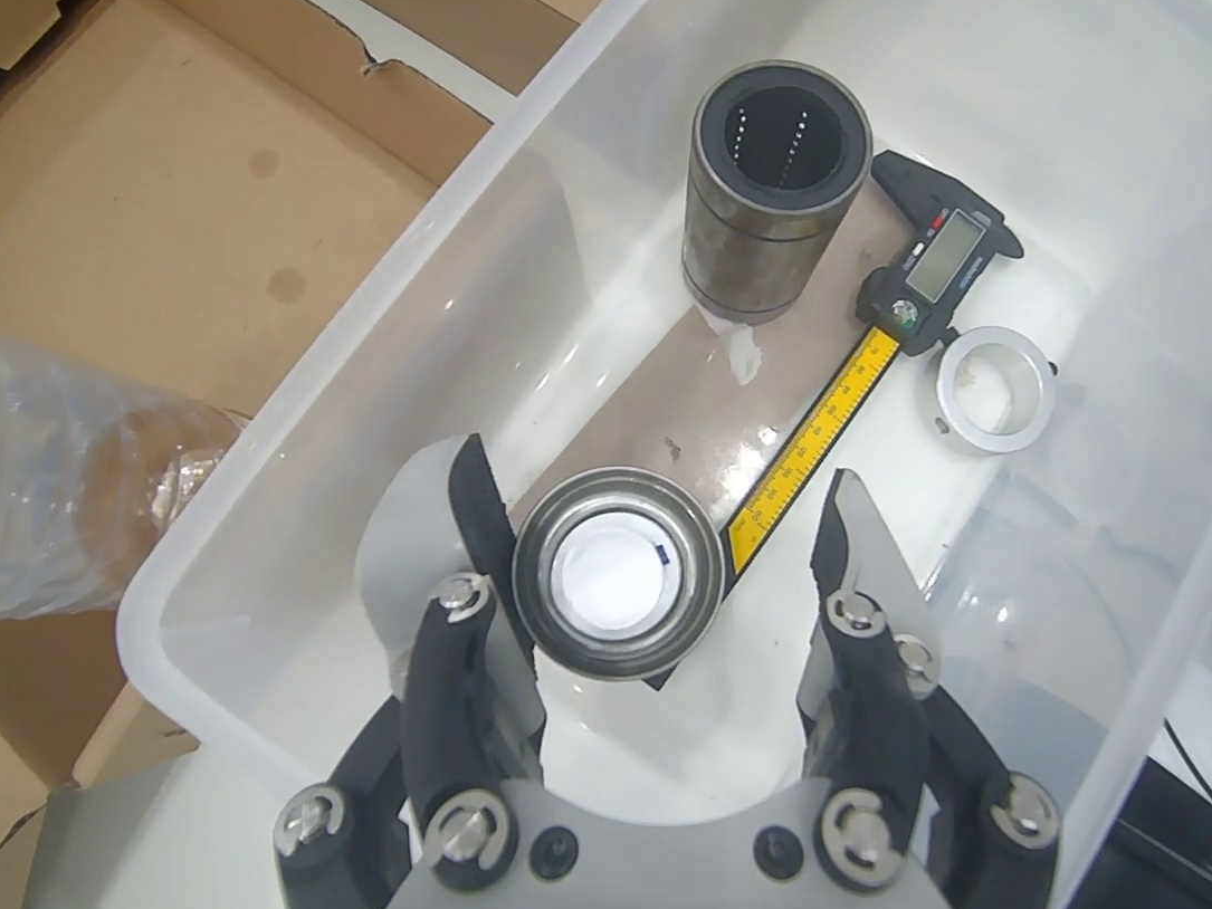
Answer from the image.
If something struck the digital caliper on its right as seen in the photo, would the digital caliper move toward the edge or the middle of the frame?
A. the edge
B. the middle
B
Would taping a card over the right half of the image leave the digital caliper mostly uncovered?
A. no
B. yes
A
